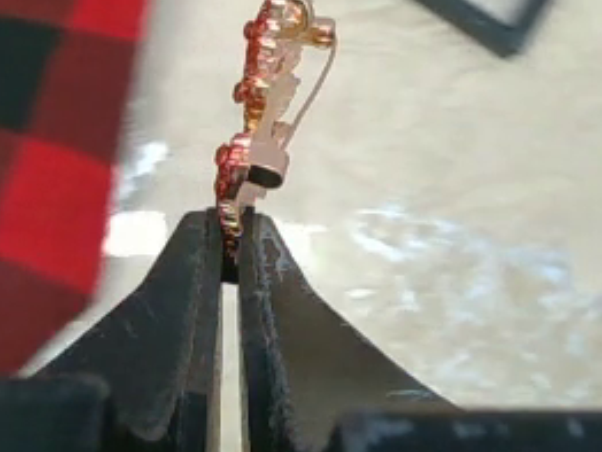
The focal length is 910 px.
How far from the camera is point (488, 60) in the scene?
12.32 inches

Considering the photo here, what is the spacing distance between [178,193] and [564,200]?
0.131 metres

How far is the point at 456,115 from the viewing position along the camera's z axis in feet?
1.014

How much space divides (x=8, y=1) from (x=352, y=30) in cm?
11.5

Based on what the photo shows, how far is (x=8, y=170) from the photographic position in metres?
0.266

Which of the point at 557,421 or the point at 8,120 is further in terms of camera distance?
the point at 8,120

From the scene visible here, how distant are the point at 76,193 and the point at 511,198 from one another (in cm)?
14.4

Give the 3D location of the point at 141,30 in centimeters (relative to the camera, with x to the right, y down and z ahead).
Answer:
(-5.0, -6.1, 27.4)

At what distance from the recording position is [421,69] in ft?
1.011

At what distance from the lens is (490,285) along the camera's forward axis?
306 millimetres

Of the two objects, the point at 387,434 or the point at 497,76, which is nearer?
the point at 387,434

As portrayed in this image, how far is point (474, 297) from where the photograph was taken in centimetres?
30.5

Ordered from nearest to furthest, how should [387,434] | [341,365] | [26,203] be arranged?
1. [387,434]
2. [341,365]
3. [26,203]

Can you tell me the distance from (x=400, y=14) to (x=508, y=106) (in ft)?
0.159

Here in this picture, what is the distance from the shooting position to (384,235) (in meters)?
0.301

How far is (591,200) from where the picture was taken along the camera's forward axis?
31.5 cm

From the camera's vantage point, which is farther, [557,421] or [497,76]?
[497,76]

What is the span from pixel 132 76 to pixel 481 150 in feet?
0.394

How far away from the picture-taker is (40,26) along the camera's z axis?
10.90 inches

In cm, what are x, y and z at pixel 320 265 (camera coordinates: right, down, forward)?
(0.6, 1.2, 29.6)

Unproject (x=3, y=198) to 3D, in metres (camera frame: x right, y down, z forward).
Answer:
(-0.089, -0.008, 0.265)

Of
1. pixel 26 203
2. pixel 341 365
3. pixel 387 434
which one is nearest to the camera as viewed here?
pixel 387 434

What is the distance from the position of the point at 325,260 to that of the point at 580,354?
0.297ft
